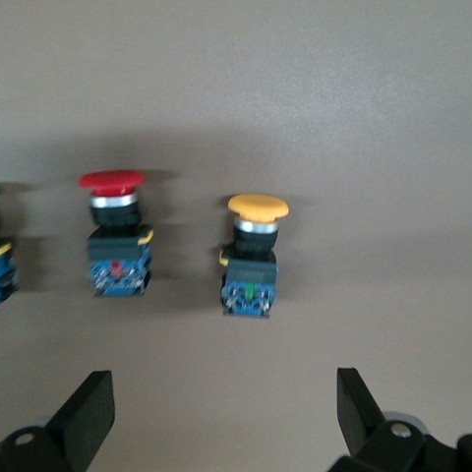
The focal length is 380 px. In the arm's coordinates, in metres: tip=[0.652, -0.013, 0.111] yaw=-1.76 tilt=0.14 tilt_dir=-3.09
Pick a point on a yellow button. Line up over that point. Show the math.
Yellow button: pixel (253, 206)
Where the gripper would land: (227, 293)
Offset right in the image: about 0.017 m
Offset up in the image: about 0.058 m
Image right, in the arm's axes = (cos(yaw), sin(yaw)) = (cos(-1.76), sin(-1.76)) = (-0.188, -0.982)
Image up, in the arm's axes = (-sin(yaw), cos(yaw)) = (0.982, -0.188)
Move = offset right * image right + offset up * image up = 0.017 * (-0.188, -0.982) + 0.058 * (0.982, -0.188) = (0.054, -0.028) m
New position = tip + move = (0.652, -0.013) + (0.054, -0.028) = (0.706, -0.041) m
Distance to move = sqrt(0.054^2 + (-0.028)^2) = 0.061 m
Already lined up (within 0.02 m)? 0.061 >= 0.02, so no
